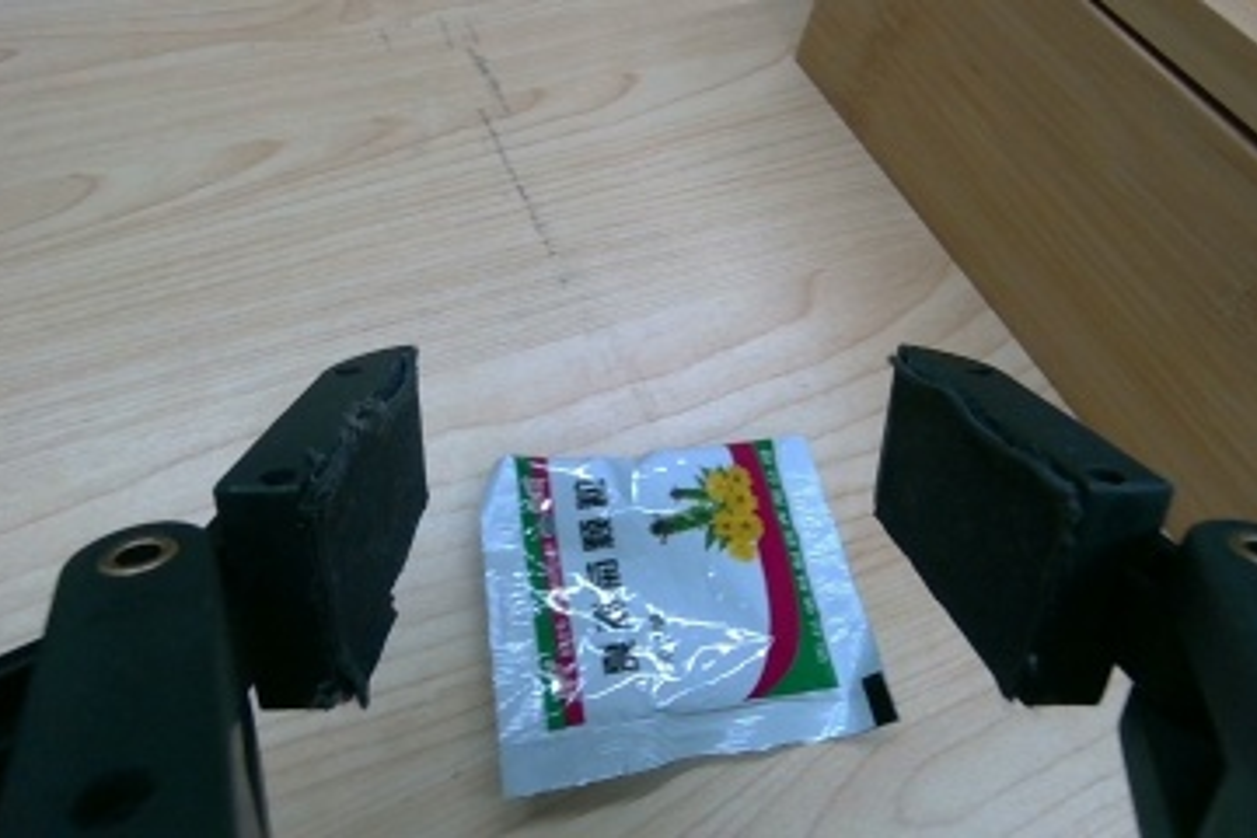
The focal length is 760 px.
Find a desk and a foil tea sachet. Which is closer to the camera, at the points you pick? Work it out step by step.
Desk: at (214, 211), depth ≈ 20.8 cm
Foil tea sachet: at (675, 605), depth ≈ 15.9 cm
Compare the depths: 15.9 < 20.8
Closer to the camera: foil tea sachet
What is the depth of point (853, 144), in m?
0.25
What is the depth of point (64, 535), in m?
0.16
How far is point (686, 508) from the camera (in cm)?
16.5
